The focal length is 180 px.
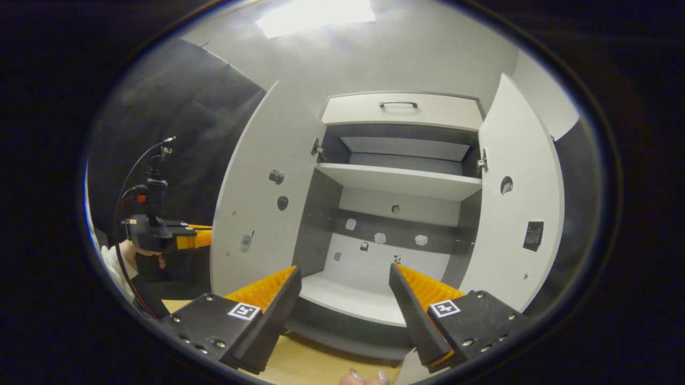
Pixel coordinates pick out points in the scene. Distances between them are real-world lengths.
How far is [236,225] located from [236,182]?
0.288 ft

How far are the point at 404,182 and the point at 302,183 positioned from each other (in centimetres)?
28.0

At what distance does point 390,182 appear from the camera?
19.41 inches

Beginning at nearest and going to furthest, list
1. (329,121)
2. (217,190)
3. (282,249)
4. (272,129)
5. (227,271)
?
(227,271) → (272,129) → (282,249) → (329,121) → (217,190)

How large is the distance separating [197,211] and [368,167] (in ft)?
2.568

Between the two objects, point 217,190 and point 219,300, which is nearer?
point 219,300

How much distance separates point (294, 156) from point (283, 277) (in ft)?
1.116

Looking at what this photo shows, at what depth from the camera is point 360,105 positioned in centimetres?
47.1

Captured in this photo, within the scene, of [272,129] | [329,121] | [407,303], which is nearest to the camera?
[407,303]

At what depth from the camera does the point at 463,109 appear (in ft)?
1.098

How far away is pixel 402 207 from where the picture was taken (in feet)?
2.065

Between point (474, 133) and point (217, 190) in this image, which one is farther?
point (217, 190)

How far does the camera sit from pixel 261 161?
0.300m

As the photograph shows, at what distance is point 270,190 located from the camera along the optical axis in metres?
0.335

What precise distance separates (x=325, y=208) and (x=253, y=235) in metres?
0.342

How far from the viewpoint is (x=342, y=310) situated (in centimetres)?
35.7

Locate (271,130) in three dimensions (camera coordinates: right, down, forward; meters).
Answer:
(-0.148, -0.153, 0.305)

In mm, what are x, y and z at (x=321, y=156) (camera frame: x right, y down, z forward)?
(-67, -142, 516)

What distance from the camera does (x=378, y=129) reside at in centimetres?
46.8

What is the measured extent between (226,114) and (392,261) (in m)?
1.046

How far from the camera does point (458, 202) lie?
53.8 cm

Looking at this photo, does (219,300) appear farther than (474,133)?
No

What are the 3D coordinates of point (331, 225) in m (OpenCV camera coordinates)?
(-0.049, 0.135, 0.694)
